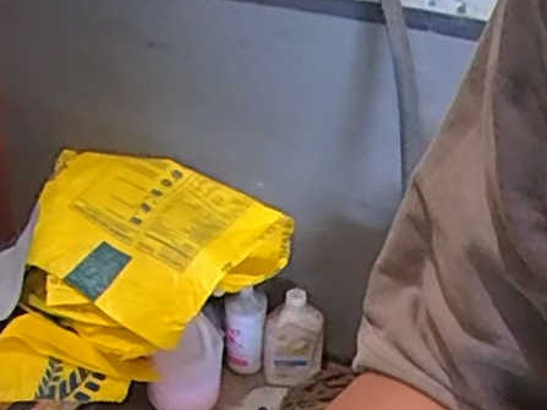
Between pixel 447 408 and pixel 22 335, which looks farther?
pixel 22 335

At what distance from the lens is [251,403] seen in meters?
1.57

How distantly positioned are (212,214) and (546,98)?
4.128 feet

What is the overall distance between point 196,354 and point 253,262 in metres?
0.22

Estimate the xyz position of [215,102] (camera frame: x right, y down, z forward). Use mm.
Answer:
(-107, -190, 1453)

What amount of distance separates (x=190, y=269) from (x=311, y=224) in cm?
29.9

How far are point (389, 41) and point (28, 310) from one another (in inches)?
31.88

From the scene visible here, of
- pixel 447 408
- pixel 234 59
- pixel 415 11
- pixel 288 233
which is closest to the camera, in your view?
pixel 447 408

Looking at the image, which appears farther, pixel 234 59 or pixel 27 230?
pixel 27 230

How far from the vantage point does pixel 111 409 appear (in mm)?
1448

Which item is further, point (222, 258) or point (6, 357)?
point (222, 258)

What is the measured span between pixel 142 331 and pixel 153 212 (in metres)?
0.25

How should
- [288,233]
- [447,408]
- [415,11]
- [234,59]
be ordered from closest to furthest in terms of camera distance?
[447,408] → [415,11] → [234,59] → [288,233]

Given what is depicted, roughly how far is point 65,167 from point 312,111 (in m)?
0.51

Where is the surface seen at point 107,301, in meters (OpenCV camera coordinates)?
(-0.291, 0.169, 1.362)

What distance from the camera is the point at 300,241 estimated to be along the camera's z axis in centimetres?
157.4

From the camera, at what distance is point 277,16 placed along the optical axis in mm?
1286

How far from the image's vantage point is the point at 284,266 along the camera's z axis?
1.53 metres

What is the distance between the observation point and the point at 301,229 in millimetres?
1550

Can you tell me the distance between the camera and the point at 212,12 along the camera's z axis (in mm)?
1323

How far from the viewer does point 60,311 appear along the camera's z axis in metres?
1.40

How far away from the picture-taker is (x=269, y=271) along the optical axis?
1495 millimetres

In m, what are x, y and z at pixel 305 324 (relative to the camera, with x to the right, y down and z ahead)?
(0.063, 0.236, 1.552)
